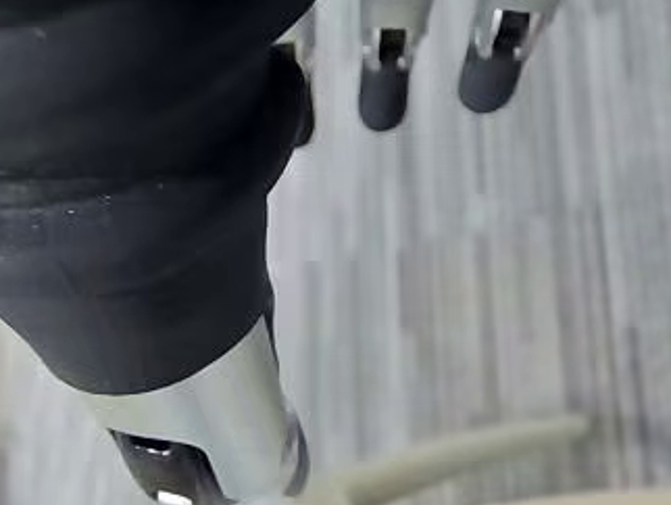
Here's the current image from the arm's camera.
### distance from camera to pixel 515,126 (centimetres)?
It's 79.0 centimetres away.

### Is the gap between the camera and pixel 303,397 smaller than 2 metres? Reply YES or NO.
YES

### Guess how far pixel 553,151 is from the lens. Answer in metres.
About 0.745 metres from the camera.

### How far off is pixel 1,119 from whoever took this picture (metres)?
Approximately 0.048 metres.

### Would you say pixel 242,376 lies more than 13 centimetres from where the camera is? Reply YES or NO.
NO

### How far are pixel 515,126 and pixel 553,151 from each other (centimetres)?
I get 6.7 centimetres.

